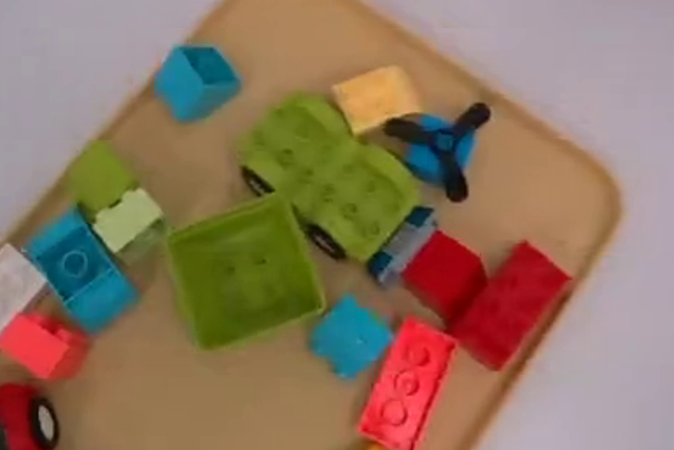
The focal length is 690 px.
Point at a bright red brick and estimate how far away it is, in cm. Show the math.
Pixel: (408, 386)
Edge pixels: (384, 445), (432, 328)
Size in the image = sqrt((432 - 384)^2 + (445 - 328)^2) = 126 px
Real size: about 6.4 cm
Depth = focal length * real size / size in the image = 690 * 6.4 / 126 = 35.0 cm
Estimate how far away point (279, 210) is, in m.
0.341
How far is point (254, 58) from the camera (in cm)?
41.2
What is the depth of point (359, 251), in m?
0.361
